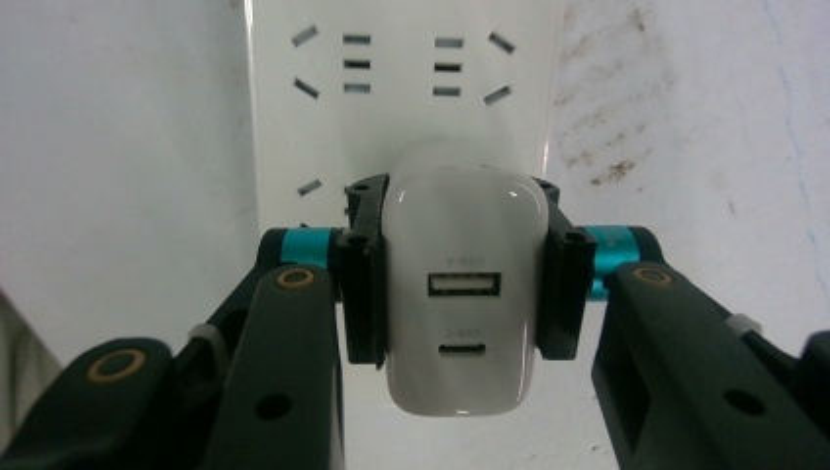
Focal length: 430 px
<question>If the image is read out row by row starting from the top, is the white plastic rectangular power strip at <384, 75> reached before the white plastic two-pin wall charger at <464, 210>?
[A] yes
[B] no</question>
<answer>[A]</answer>
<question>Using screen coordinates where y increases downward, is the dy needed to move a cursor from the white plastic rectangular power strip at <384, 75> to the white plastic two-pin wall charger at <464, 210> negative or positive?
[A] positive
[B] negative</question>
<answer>[A]</answer>
